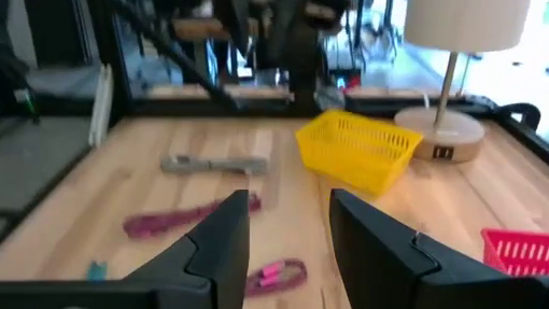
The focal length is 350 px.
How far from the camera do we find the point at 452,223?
0.428 meters

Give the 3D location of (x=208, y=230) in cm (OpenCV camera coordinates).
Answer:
(-1.5, 1.7, 7.7)

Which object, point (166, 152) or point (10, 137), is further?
point (10, 137)

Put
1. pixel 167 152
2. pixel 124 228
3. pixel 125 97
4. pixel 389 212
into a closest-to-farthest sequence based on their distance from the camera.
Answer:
pixel 124 228, pixel 389 212, pixel 167 152, pixel 125 97

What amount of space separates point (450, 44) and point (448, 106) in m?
0.263

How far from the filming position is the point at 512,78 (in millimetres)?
3471

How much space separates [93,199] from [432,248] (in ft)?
1.588

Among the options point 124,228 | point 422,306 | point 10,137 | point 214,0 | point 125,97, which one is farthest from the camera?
point 10,137

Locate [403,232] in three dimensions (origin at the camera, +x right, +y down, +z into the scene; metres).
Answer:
(0.029, 0.017, 0.080)

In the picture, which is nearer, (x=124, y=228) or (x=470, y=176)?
(x=124, y=228)

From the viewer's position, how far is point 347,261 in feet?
0.327

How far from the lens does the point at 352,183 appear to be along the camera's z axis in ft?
1.603

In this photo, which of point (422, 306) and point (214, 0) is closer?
point (422, 306)

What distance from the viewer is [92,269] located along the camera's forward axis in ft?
1.110

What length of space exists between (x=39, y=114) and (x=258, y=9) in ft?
1.947

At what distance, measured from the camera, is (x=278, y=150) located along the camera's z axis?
0.584 meters

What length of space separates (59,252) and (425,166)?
1.650 ft

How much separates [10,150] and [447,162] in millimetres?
2685

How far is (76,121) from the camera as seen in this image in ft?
2.247

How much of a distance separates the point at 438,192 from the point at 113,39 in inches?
23.36

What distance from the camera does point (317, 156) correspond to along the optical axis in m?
0.505

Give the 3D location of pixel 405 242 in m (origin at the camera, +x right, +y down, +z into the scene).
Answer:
(0.027, 0.018, 0.074)

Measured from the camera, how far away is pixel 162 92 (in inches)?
31.06
